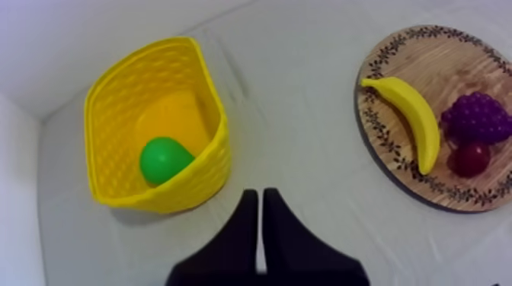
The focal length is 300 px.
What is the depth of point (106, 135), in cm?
39.5
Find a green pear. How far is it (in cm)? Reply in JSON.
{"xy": [164, 160], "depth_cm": 37.1}
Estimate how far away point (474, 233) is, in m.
0.296
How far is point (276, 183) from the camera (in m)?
0.396
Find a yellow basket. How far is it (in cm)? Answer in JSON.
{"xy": [122, 91], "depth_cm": 41.3}
